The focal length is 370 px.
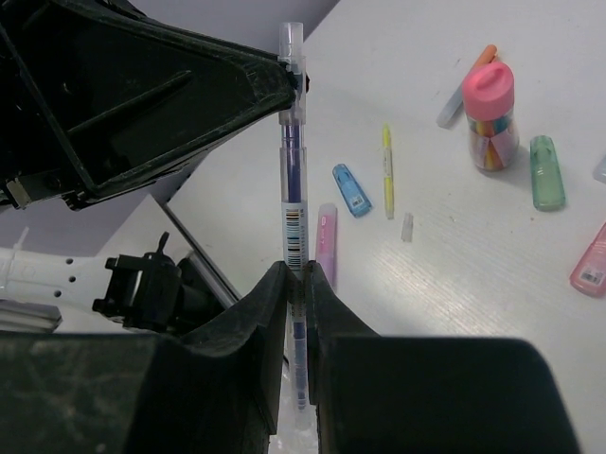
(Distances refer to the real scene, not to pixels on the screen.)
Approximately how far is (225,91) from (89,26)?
5.3 centimetres

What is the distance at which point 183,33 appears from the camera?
125 mm

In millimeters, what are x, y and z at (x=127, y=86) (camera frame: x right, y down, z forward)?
(-65, -49, 131)

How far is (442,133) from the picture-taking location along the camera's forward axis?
459mm

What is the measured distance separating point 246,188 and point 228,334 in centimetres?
52.1

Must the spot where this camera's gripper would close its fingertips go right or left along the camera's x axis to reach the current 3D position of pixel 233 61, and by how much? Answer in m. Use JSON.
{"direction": "left", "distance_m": 0.020}

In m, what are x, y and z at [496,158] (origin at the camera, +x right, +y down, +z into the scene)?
(0.193, -0.069, 0.384)

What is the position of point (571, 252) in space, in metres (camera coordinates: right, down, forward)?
(0.242, 0.026, 0.343)

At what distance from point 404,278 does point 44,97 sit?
35.6 cm

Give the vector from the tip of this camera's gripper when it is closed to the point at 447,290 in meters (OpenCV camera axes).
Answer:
(0.146, 0.049, 0.231)

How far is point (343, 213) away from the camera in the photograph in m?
0.480

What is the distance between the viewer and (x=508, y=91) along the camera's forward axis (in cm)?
31.2

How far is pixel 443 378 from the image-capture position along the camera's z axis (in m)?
0.032

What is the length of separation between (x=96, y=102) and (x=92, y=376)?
131 millimetres

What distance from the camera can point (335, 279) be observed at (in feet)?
1.464

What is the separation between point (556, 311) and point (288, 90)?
1.082 ft

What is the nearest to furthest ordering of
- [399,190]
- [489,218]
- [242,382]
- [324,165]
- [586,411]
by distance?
[242,382] → [586,411] → [489,218] → [399,190] → [324,165]

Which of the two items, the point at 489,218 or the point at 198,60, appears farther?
the point at 489,218

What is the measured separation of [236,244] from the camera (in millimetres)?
547

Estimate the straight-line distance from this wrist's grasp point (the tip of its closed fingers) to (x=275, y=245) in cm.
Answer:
36.6

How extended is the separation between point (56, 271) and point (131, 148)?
1.082ft

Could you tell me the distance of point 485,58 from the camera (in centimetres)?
45.5

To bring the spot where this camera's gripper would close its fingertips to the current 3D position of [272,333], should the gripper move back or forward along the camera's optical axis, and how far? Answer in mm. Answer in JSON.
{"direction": "back", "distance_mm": 70}

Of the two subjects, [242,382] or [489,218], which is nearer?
[242,382]

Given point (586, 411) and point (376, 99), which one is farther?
point (376, 99)

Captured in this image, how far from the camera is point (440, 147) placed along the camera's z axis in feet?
1.486

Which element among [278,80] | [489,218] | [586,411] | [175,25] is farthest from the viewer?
[175,25]
